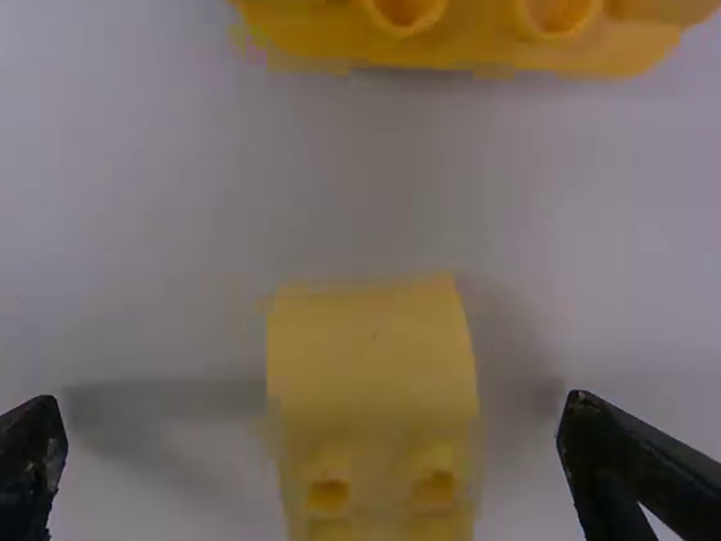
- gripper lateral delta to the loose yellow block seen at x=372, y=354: 8 millimeters right.
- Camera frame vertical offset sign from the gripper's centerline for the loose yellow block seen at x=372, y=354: Up.
